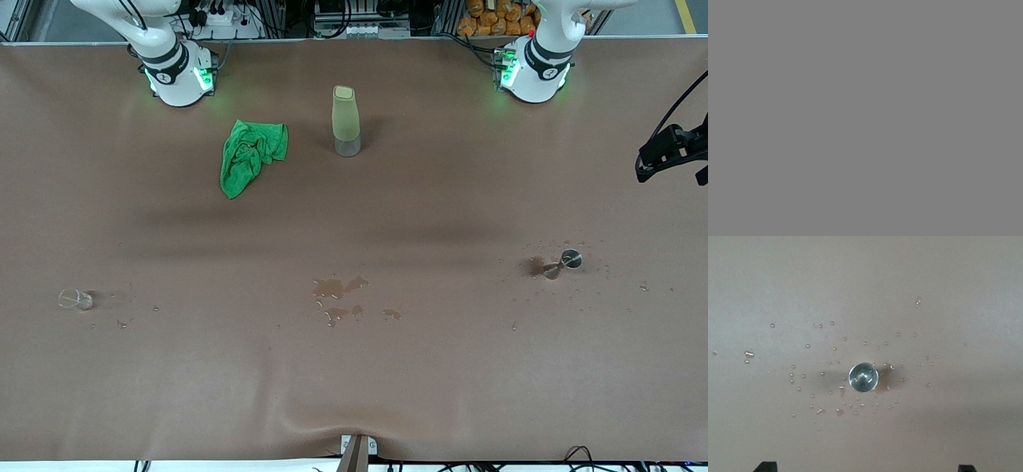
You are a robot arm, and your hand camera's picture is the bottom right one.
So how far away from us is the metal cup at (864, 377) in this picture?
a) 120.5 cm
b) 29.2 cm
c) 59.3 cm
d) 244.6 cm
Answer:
c)
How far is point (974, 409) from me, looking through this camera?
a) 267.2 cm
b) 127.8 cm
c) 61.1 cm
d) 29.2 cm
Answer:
c)
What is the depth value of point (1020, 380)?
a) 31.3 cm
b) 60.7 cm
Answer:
b)
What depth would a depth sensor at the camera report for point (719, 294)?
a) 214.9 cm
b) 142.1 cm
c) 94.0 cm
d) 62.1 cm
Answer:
d)
